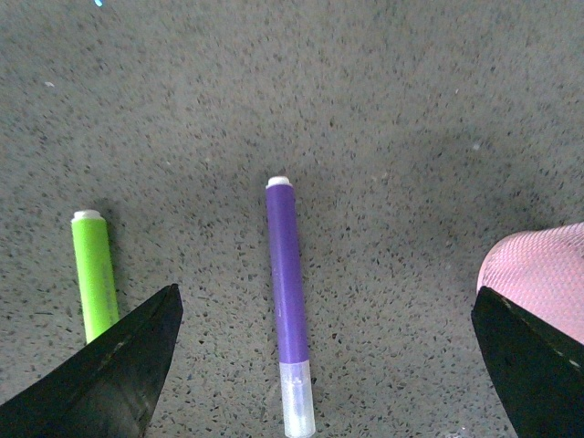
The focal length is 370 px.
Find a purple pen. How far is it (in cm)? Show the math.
Location: (286, 276)
Edge pixels: (274, 308), (303, 305)
Apparent span = sqrt((303 - 274)**2 + (308 - 305)**2) = 29 px
Real span ~ 1.5 cm
Distance from the camera = focal length * real span / apparent span = 370 * 1.5 / 29 = 19.1 cm
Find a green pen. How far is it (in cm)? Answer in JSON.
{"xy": [88, 224], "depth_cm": 17.6}
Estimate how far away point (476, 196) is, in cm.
22.0
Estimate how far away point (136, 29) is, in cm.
20.9
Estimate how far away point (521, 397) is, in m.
0.081
